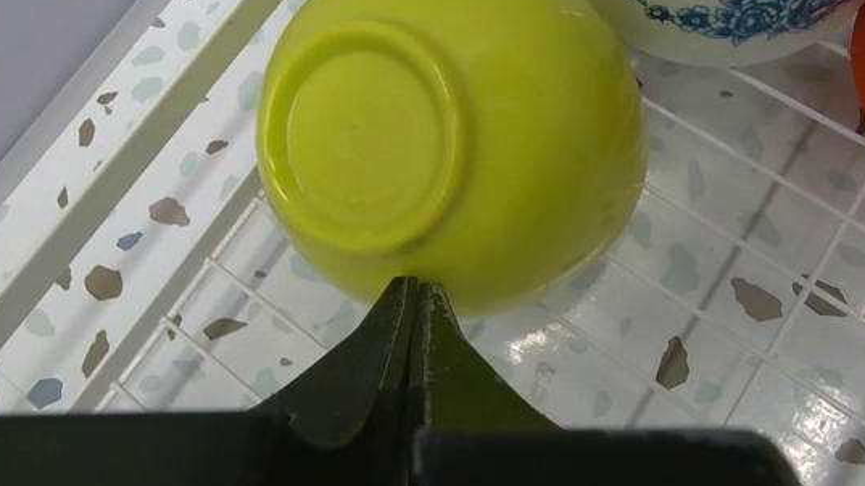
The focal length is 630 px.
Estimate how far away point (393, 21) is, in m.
0.138
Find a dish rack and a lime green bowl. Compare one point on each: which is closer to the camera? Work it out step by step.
Dish rack: at (765, 340), depth ≈ 23.2 cm
Lime green bowl: at (459, 115), depth ≈ 13.2 cm
Compare the depths: 13.2 < 23.2
Closer to the camera: lime green bowl
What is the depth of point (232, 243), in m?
0.270
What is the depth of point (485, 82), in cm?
13.8
